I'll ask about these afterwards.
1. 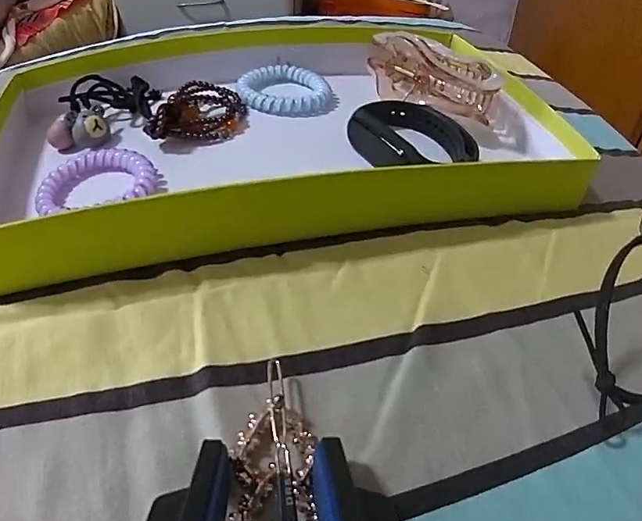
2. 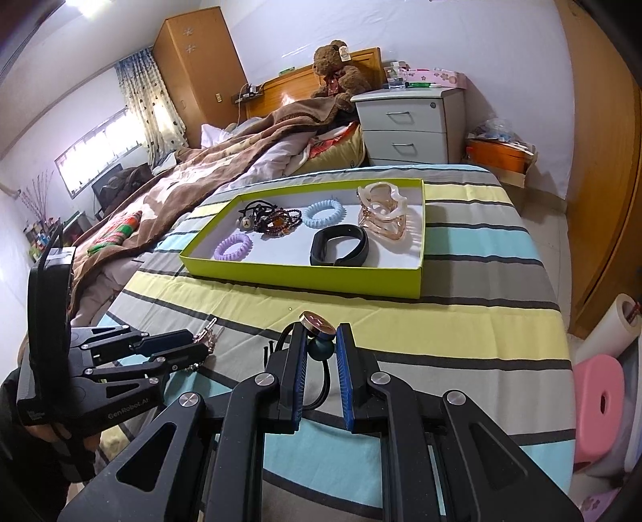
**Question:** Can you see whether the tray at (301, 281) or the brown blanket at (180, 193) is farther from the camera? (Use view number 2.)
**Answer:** Probably the brown blanket.

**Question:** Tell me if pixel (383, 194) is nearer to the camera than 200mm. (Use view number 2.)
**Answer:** no

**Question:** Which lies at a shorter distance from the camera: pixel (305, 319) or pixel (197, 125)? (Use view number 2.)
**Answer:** The nearer one is pixel (305, 319).

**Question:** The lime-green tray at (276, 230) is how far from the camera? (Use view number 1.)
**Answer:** Maybe 173mm.

